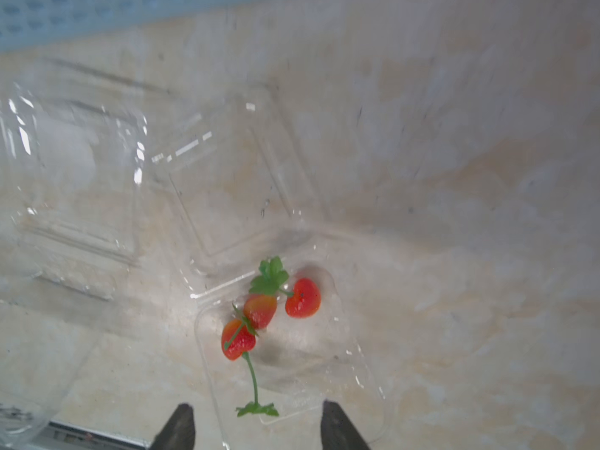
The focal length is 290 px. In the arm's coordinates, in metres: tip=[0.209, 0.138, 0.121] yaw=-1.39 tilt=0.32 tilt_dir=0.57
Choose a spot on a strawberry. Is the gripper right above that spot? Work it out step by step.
Strawberry: pixel (302, 304)
Where the gripper would land: (280, 290)
Offset right in the picture ~ 0.016 m
Offset up in the picture ~ -0.004 m
Picture right, in the arm's axes = (cos(yaw), sin(yaw)) = (cos(-1.39), sin(-1.39)) = (0.180, -0.984)
Picture up, in the arm's axes = (-sin(yaw), cos(yaw)) = (0.984, 0.180)
Move = offset right * picture right + offset up * picture up = 0.016 * (0.180, -0.984) + (-0.004) * (0.984, 0.180) = (-0.001, -0.016) m
Target = tip + move = (0.209, 0.138) + (-0.001, -0.016) = (0.208, 0.122) m
Distance to move = sqrt((-0.001)**2 + (-0.016)**2) = 0.016 m
Lined up (within 0.02 m)? 0.016 < 0.02, so yes
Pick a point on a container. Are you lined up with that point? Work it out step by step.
Container: pixel (243, 212)
Where the gripper would land: (280, 290)
Offset right in the picture ~ -0.026 m
Offset up in the picture ~ 0.051 m
Picture right, in the arm's axes = (cos(yaw), sin(yaw)) = (cos(-1.39), sin(-1.39)) = (0.180, -0.984)
Picture up, in the arm's axes = (-sin(yaw), cos(yaw)) = (0.984, 0.180)
Move = offset right * picture right + offset up * picture up = -0.026 * (0.180, -0.984) + 0.051 * (0.984, 0.180) = (0.046, 0.035) m
Target = tip + move = (0.209, 0.138) + (0.046, 0.035) = (0.255, 0.173) m
Distance to move = sqrt(0.046**2 + 0.035**2) = 0.058 m
Lined up (within 0.02 m)? 0.058 >= 0.02, so no
